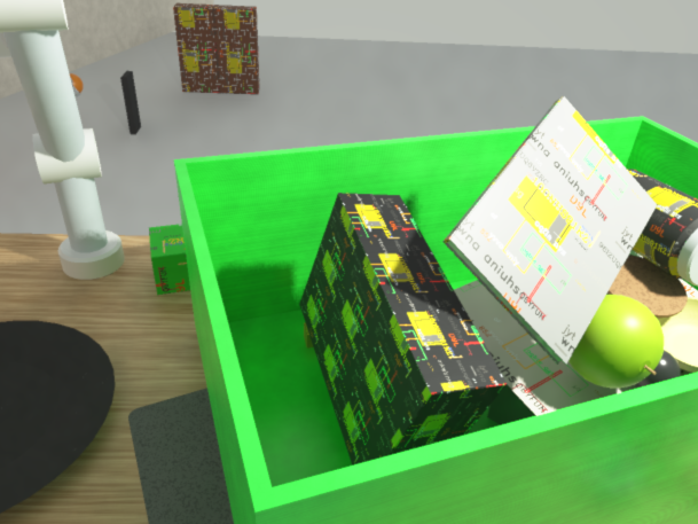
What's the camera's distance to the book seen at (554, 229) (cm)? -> 48.8 cm
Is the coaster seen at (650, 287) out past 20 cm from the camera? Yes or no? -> yes
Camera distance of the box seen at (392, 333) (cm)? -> 45.4 cm
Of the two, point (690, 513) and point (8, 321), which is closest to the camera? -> point (690, 513)
